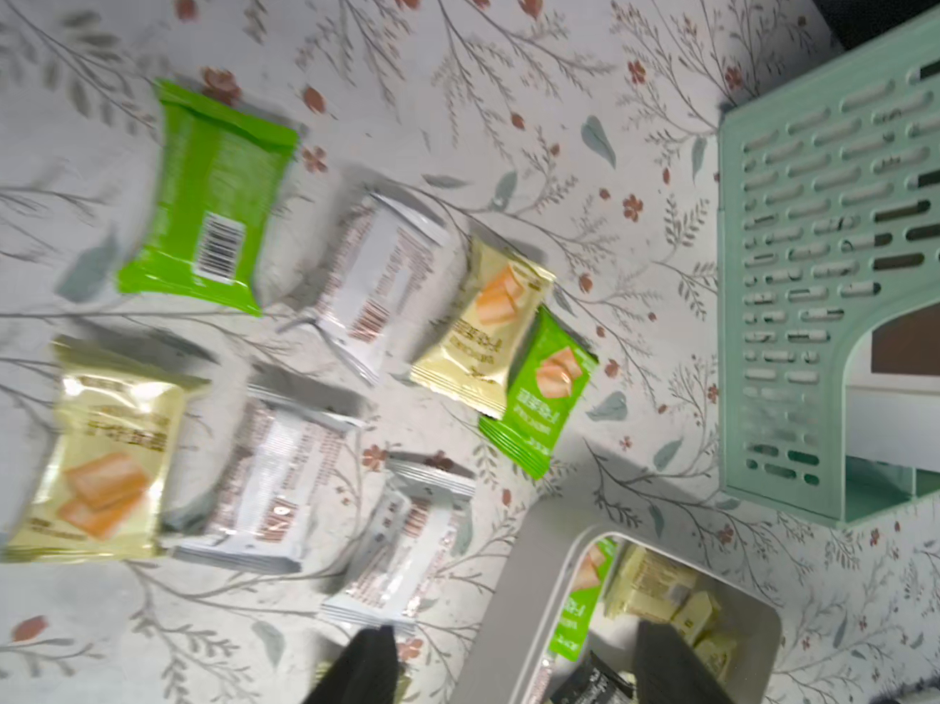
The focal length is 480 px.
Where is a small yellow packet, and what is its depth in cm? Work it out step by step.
Position in the image: (122, 403)
Endpoints: (86, 559), (132, 360)
Apparent size = sqrt((132 - 86)**2 + (559 - 360)**2) = 204 px
Physical size ~ 7.7 cm
Distance from the camera = focal length * physical size / apparent size = 480 * 7.7 / 204 = 18.1 cm
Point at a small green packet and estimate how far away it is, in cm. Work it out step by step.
Position in the image: (227, 154)
Endpoints: (191, 295), (228, 106)
Apparent size = sqrt((228 - 191)**2 + (295 - 106)**2) = 193 px
Physical size ~ 7.8 cm
Distance from the camera = focal length * physical size / apparent size = 480 * 7.8 / 193 = 19.4 cm
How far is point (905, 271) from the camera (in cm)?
25.2
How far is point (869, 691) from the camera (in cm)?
47.7
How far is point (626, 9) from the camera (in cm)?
30.9
